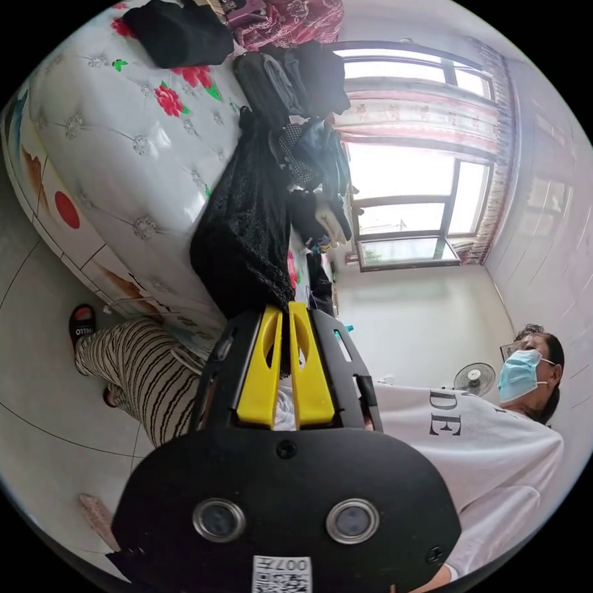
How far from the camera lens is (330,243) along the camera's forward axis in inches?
43.07

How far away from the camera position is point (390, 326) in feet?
7.93

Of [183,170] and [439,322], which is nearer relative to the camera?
[183,170]

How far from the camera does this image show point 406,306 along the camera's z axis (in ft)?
8.14

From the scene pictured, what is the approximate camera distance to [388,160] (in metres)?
1.92

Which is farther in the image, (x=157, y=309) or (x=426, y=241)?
(x=426, y=241)

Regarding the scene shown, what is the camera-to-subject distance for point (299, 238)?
42.11 inches

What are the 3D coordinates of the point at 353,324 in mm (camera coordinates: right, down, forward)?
(806, 387, 2613)

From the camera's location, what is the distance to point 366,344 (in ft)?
7.86

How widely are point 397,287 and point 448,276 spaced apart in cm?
92.9

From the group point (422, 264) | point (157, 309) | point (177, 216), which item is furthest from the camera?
point (422, 264)

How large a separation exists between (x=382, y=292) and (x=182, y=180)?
289.9 cm

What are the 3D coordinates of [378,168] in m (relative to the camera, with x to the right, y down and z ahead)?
(1.091, -1.694, 2.069)

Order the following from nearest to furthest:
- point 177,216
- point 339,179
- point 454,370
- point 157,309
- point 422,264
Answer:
point 177,216 < point 157,309 < point 339,179 < point 454,370 < point 422,264

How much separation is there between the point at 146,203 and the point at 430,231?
3.46 meters

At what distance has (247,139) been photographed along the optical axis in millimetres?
468

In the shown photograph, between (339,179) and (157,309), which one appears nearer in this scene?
(157,309)

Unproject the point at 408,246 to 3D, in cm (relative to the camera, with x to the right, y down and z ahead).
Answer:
(182.8, -82.1, 274.0)

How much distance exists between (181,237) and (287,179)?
2.658ft

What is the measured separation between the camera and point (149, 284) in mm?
302

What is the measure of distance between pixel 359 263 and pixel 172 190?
2.64m

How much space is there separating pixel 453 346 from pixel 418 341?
50.6cm

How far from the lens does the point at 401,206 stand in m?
2.41
